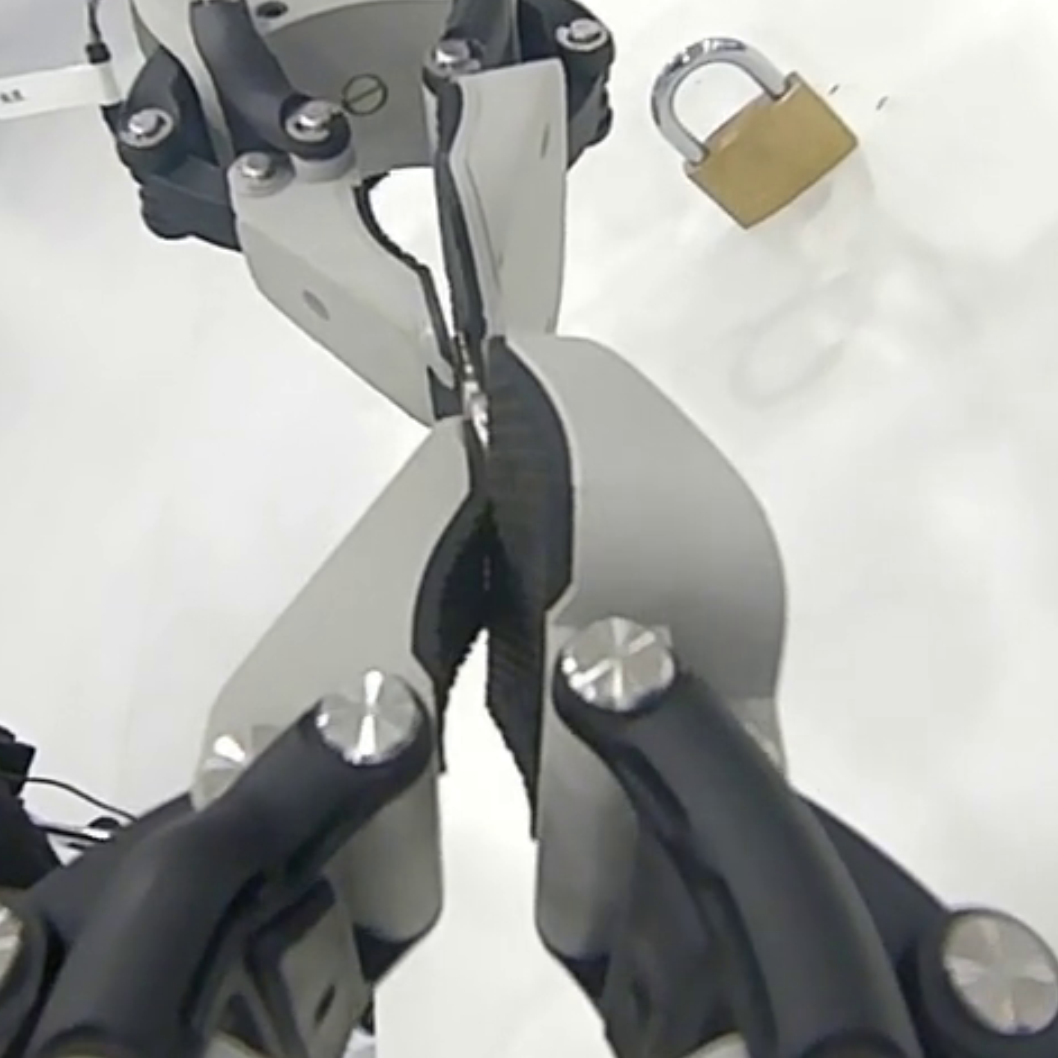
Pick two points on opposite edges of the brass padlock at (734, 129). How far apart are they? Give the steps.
Actual size ≈ 4.3 cm
Endpoints: (685, 172), (796, 76)
Size in pixels = √((796 − 685)² + (172 − 76)²) = 147 px
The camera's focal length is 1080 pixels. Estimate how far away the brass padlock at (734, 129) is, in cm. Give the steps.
Depth = focal length × actual size / size in pixels = 1080 × 4.3 / 147 = 31.6 cm
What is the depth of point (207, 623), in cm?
221.9
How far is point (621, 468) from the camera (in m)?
0.09
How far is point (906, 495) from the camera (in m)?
0.26
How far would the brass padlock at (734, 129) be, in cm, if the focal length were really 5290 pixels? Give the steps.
Depth = focal length × actual size / size in pixels = 5290 × 4.3 / 147 = 154.7 cm
